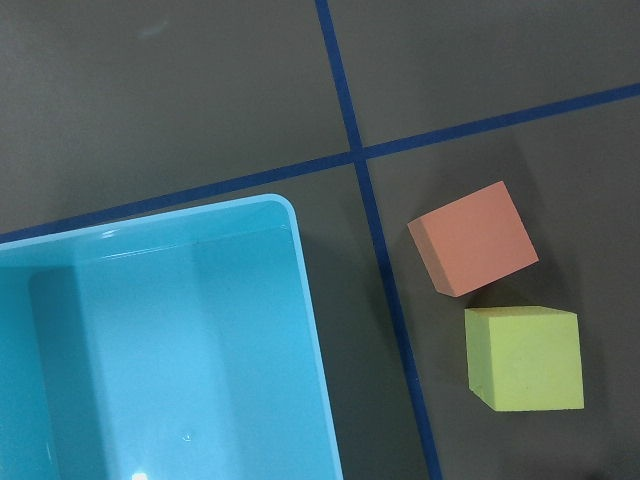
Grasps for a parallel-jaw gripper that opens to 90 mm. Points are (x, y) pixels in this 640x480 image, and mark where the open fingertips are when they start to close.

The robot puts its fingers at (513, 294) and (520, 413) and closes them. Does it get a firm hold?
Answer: Yes

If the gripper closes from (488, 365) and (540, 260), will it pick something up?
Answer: No

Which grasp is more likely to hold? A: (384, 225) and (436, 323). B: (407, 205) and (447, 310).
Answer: B

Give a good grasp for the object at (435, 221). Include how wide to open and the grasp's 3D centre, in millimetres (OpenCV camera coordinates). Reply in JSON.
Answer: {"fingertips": [[441, 195], [489, 288]], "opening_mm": 78, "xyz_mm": [109, 0, 347]}

